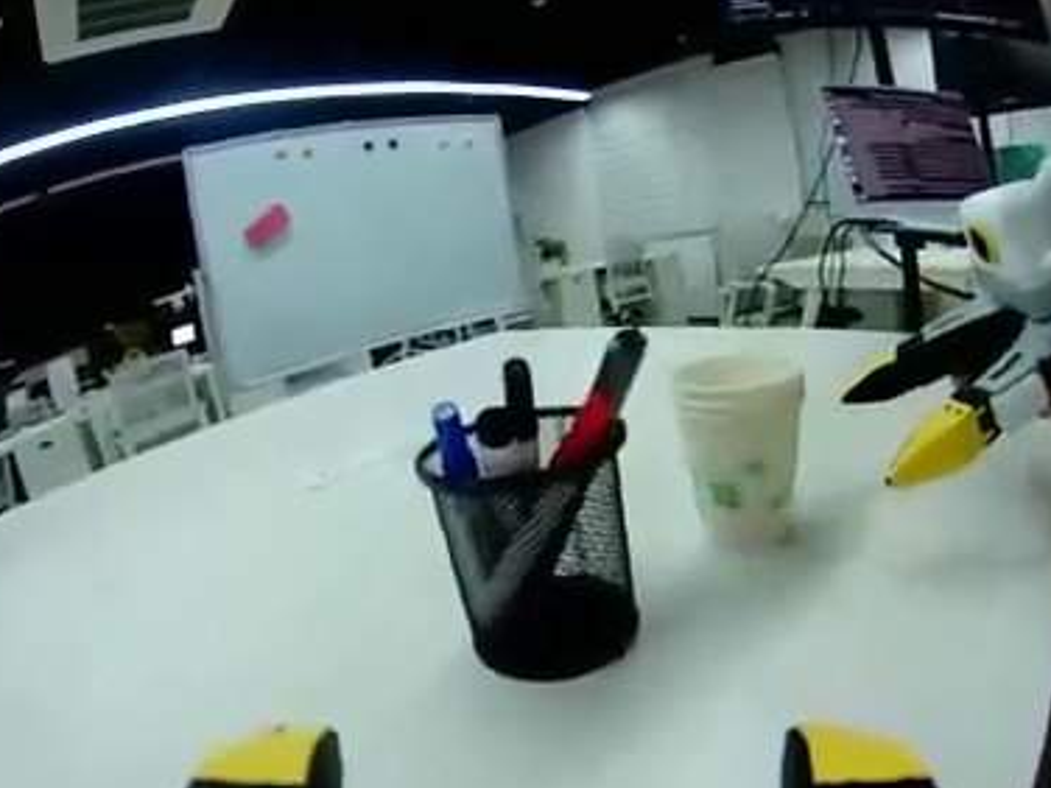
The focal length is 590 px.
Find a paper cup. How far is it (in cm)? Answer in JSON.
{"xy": [736, 400], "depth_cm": 27.4}
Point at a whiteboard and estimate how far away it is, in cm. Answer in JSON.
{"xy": [392, 247], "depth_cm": 139.7}
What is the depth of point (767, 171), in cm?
458.5
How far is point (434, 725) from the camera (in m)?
0.224
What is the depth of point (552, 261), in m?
4.792
